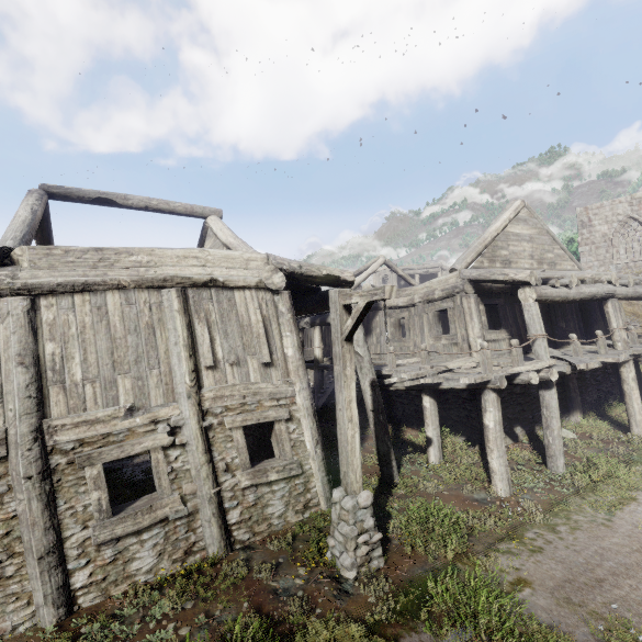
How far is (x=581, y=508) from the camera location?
7.26m

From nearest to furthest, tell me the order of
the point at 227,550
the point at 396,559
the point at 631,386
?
the point at 396,559
the point at 227,550
the point at 631,386

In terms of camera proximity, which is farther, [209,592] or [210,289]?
[210,289]

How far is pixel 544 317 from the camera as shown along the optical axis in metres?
13.6

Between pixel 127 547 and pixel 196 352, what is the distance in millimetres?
3439

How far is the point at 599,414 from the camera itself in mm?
14173

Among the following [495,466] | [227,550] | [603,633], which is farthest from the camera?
[495,466]

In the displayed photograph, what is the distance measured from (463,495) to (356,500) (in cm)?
381

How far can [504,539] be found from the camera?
6496 mm

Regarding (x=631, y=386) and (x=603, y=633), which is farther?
(x=631, y=386)

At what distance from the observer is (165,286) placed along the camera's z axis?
271 inches

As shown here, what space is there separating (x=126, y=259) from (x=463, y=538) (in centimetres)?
828

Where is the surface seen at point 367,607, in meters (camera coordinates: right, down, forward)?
(0.68, 4.23, 5.20)

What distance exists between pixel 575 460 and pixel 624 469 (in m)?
1.47

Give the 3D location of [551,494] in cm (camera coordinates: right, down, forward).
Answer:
(534, 402, 811)

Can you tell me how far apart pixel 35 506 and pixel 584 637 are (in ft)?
25.3

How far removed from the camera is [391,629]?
4679 mm

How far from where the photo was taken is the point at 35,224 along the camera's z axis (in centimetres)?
783

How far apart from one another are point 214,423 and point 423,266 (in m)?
32.2

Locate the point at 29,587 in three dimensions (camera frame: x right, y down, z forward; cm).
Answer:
(-434, 396, 527)

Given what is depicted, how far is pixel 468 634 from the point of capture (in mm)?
4441

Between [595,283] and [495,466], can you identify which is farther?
[595,283]

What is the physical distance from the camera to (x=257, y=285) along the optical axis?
7828 mm
